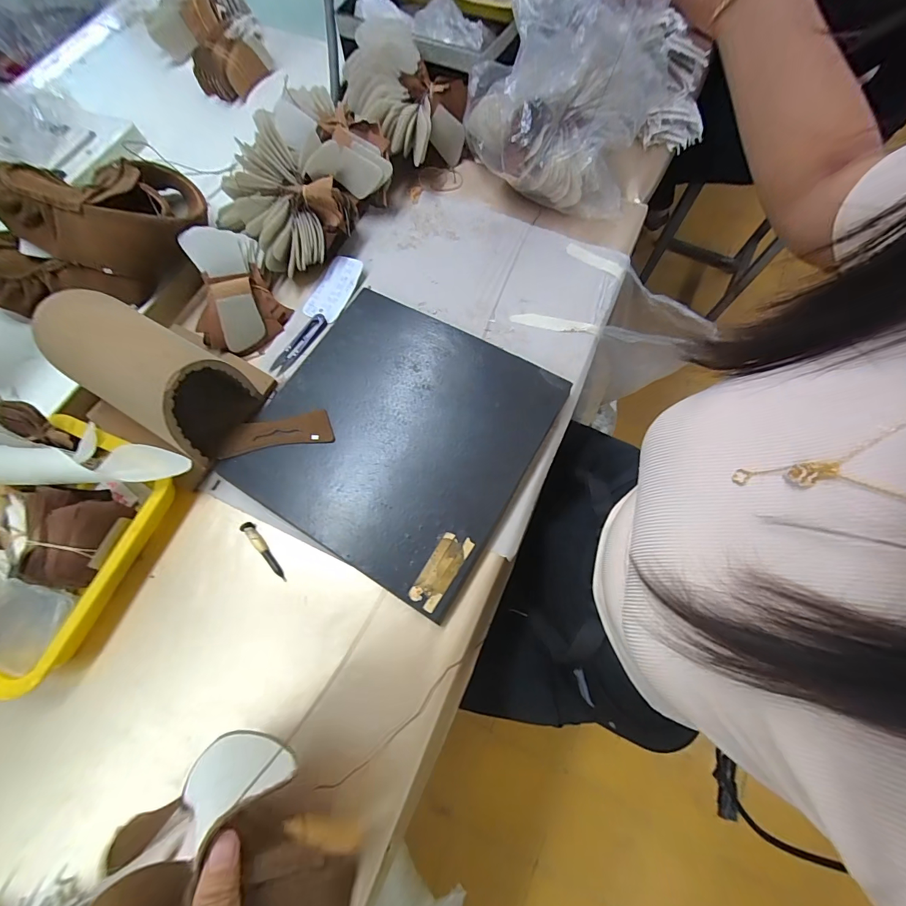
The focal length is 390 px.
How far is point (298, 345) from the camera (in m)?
0.516
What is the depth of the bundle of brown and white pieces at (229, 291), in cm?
50.8
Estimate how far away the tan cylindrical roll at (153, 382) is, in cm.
43.7
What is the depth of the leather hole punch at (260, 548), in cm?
43.5
